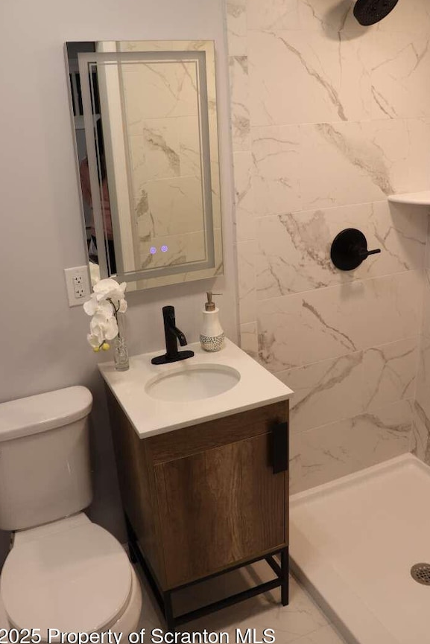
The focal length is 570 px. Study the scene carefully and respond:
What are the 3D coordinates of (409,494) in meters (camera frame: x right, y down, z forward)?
(0.87, 0.77, 2.53)

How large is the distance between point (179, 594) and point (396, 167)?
186cm

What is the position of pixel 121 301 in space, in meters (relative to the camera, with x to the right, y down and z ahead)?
(-0.31, -0.07, 1.85)

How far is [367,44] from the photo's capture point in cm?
206

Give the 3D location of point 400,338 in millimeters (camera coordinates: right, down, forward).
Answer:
(832, 73, 2531)

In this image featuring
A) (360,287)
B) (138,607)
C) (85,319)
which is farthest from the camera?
(360,287)

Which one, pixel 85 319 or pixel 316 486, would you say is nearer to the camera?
pixel 85 319

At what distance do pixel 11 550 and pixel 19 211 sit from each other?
1.05 meters

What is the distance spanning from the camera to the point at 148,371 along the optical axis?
1930 millimetres

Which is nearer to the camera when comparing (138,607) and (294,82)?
(138,607)

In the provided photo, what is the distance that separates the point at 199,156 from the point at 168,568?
4.39 feet

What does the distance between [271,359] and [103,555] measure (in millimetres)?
986

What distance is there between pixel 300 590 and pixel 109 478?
2.70 feet

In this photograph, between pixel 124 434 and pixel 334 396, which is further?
pixel 334 396

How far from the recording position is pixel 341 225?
2243mm

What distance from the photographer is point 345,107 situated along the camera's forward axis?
2106 millimetres

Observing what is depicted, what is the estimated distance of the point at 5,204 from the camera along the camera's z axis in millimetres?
1737

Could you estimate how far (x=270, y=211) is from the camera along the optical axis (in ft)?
6.91

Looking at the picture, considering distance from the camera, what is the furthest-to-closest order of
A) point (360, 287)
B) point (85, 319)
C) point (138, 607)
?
point (360, 287)
point (85, 319)
point (138, 607)

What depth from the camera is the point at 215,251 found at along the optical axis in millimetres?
2033

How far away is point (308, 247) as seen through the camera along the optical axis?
221cm

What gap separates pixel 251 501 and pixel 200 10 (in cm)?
159

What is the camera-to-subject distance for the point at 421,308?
253cm
